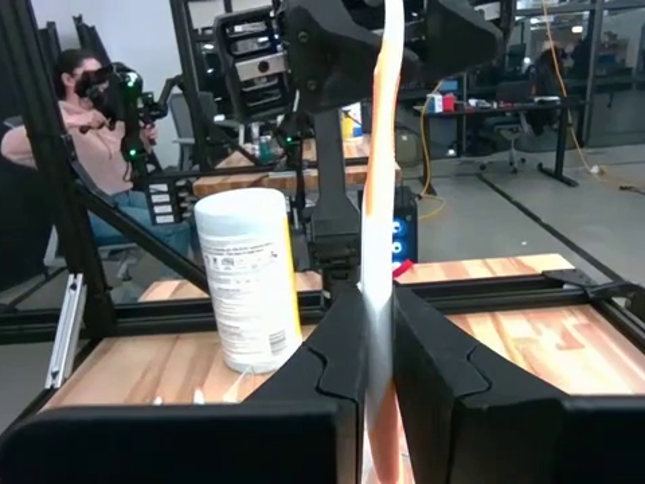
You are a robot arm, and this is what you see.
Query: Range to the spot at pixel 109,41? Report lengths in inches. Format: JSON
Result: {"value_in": 146.3}
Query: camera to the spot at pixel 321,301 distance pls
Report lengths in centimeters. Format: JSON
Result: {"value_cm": 66.5}
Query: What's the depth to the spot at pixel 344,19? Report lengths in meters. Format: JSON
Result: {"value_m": 0.213}
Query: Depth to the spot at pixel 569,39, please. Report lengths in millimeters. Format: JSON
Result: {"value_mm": 4345}
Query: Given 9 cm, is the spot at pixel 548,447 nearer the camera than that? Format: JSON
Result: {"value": true}
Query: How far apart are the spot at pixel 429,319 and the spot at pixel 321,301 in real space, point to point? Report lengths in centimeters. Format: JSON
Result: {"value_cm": 58.2}
